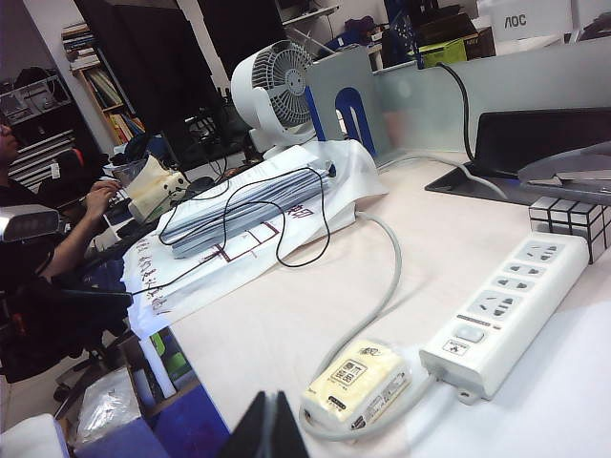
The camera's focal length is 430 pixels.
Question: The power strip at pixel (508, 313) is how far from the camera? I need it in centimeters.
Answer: 35.0 centimeters.

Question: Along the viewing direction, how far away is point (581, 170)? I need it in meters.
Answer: 0.411 meters.

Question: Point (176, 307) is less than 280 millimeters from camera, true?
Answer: No.

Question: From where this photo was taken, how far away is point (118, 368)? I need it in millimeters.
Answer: 1427 millimeters.

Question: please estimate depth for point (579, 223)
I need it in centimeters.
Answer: 41.2 centimeters.

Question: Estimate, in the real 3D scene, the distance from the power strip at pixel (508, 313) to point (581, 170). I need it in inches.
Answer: 6.6 inches.

